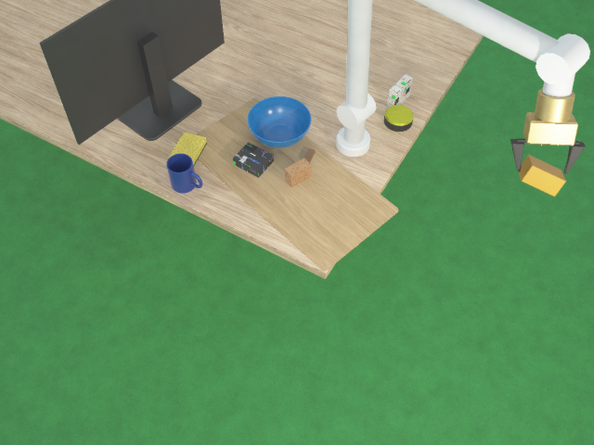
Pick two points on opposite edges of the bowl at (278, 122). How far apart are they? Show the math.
Physical span ≈ 18.0 cm
Opposite edges: (248, 122), (310, 122)
Apparent span = 310 - 248 = 62 px
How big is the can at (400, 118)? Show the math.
Physical span ≈ 8.2 cm
Opposite edges: (384, 118), (412, 118)
Apparent span = 412 - 384 = 28 px
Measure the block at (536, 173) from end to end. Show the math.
Physical span ≈ 9.6 cm
Opposite edges: (521, 166), (562, 185)
Apparent span = √((562 - 521)² + (185 - 166)²) = 45 px
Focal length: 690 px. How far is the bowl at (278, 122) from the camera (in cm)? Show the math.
Distance = focal length · physical span / apparent span = 690 · 18.0 / 62 = 200.3 cm
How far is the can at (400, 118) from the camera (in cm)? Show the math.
Distance = focal length · physical span / apparent span = 690 · 8.2 / 28 = 202.1 cm
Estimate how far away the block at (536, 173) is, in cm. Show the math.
Distance = focal length · physical span / apparent span = 690 · 9.6 / 45 = 147.2 cm
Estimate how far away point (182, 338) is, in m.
2.511
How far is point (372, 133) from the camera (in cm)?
204.2
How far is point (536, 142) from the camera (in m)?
1.492
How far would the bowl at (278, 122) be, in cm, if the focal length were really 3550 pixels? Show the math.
Distance = focal length · physical span / apparent span = 3550 · 18.0 / 62 = 1030.6 cm
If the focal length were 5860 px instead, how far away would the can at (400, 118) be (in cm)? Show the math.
Distance = focal length · physical span / apparent span = 5860 · 8.2 / 28 = 1716.1 cm
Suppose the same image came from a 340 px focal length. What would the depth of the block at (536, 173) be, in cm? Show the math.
Distance = focal length · physical span / apparent span = 340 · 9.6 / 45 = 72.5 cm
